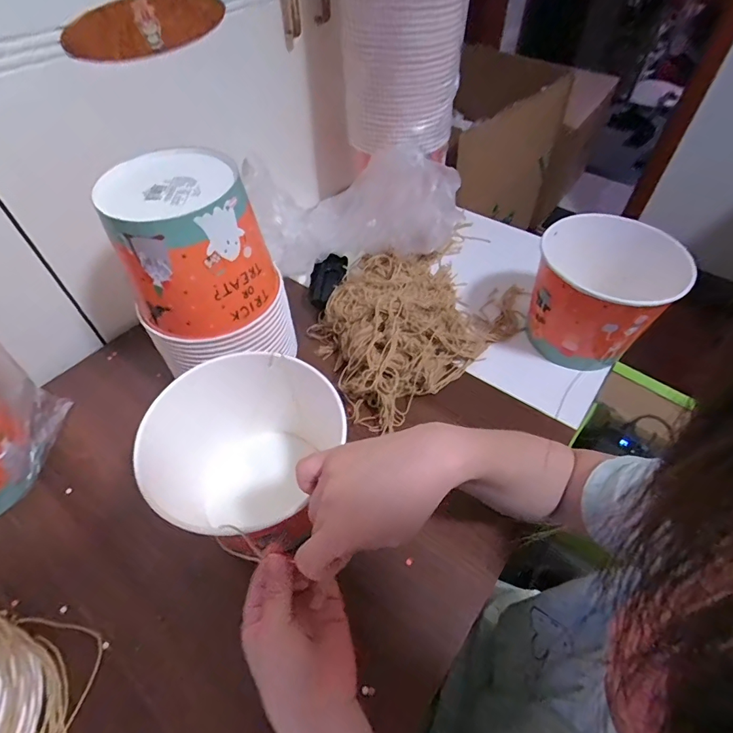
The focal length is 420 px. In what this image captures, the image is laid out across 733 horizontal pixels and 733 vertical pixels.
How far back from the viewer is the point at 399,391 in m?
0.532

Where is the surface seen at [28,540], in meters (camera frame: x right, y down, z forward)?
(-0.347, 0.179, 0.433)

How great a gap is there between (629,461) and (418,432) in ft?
0.617

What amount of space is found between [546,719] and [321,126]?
77.6 cm

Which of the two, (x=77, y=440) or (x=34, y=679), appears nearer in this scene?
(x=34, y=679)

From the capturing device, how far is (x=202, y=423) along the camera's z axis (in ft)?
1.517

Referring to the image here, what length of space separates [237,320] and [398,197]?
0.292 metres

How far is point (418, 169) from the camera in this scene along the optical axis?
1.803 feet

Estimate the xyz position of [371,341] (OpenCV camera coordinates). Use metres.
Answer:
(0.006, -0.030, 0.520)

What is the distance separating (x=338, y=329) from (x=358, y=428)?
0.463ft

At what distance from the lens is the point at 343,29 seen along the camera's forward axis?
23.44 inches

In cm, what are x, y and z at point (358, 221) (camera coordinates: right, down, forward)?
(-1.2, -21.8, 63.4)

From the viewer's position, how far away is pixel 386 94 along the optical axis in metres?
0.633

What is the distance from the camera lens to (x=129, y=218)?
35.7cm

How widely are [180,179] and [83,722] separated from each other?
0.473 meters

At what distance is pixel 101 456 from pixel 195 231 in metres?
0.297

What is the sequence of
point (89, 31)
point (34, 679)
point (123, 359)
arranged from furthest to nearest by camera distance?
point (123, 359) > point (89, 31) > point (34, 679)

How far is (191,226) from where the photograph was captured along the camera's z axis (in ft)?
1.198

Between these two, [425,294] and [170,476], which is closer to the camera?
[170,476]

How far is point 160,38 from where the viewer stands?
0.479 metres

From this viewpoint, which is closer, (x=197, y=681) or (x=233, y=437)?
(x=197, y=681)

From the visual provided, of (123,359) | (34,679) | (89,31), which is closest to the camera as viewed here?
(34,679)

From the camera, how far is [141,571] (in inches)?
15.89
